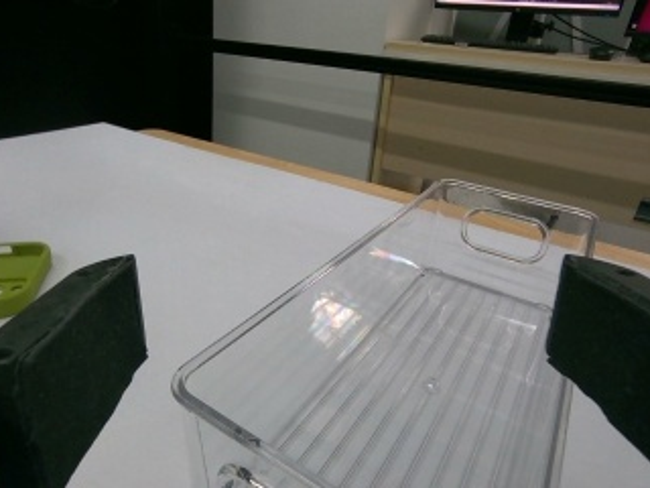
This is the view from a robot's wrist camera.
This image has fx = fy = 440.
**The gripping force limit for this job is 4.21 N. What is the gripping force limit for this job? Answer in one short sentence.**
The gripping force limit is 4.21 N.

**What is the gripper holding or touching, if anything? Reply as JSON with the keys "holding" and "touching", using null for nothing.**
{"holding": null, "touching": null}

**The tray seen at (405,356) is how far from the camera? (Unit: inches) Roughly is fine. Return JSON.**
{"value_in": 10}

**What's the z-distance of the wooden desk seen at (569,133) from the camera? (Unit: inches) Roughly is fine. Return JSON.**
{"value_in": 50}

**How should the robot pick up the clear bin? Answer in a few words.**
Grip a rim or handle gently.

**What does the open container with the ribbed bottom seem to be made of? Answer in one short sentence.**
It seems to be made of clear, hard plastic.

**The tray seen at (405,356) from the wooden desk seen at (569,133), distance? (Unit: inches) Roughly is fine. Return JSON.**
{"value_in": 50}

